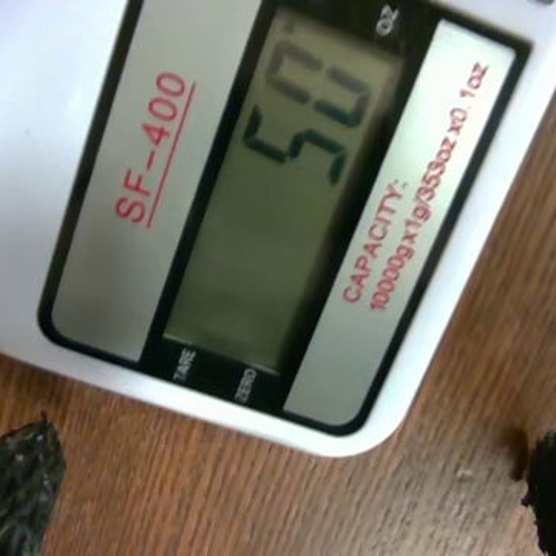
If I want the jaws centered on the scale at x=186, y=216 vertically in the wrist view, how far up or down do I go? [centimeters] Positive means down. -5
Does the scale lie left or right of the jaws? left
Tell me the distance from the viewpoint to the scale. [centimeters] 8
